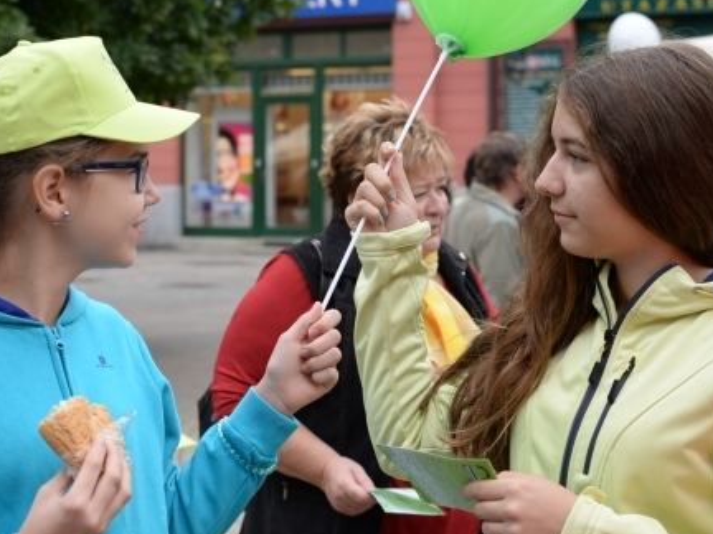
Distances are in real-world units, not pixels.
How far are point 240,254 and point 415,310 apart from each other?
19.3m

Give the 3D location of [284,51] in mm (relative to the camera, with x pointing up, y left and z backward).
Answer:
(3655, 1216, -21414)

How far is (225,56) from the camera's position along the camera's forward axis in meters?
10.4

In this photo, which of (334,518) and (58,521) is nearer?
(58,521)

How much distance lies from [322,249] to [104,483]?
142 cm

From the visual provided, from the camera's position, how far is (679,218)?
207cm

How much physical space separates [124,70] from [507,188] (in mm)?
4025

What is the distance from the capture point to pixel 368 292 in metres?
2.41

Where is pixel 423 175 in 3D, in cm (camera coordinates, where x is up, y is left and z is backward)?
(23, -17, -320)

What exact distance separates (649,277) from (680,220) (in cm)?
11

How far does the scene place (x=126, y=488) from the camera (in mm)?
1771

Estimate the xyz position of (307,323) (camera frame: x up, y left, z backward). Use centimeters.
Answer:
(-10, 9, -226)

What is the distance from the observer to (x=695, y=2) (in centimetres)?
1843

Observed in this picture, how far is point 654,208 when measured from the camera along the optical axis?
2058 mm

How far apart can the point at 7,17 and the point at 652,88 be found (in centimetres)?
709

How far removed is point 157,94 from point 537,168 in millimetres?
7887

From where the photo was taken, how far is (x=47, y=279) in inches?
84.1

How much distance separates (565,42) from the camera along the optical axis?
63.5ft

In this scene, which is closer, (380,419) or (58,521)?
(58,521)

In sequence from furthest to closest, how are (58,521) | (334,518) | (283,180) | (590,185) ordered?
(283,180) → (334,518) → (590,185) → (58,521)

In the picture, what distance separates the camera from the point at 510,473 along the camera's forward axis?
194 cm

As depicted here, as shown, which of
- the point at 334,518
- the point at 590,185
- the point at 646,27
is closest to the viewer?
the point at 590,185
